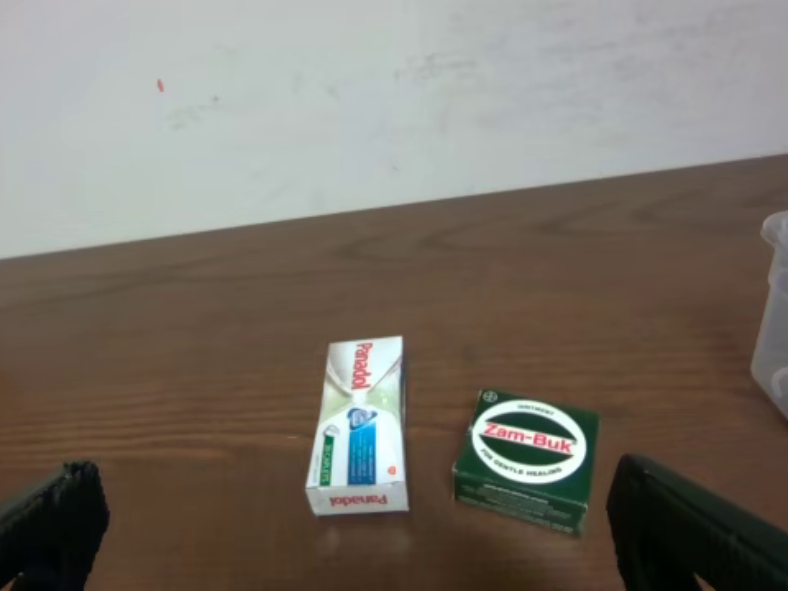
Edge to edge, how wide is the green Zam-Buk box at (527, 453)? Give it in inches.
2.4

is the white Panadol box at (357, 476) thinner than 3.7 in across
Yes.

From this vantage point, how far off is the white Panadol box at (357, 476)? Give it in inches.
10.5

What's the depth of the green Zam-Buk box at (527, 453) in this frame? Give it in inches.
10.4

